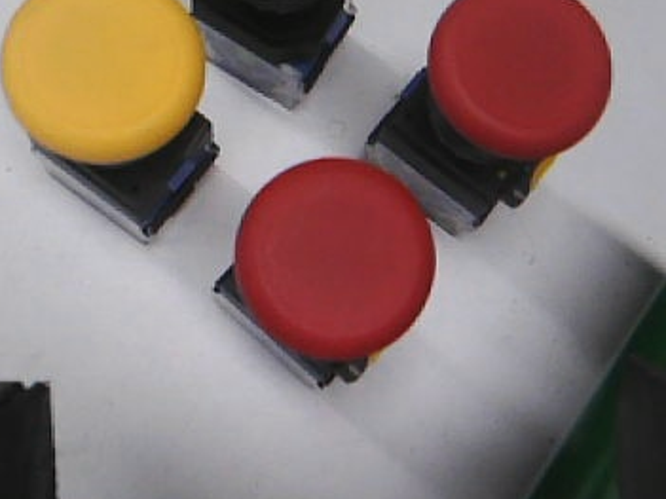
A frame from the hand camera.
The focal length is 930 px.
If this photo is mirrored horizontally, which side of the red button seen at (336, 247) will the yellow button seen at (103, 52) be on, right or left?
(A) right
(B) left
(A) right
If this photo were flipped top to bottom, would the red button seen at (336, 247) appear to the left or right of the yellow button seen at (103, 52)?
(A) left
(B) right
(B) right
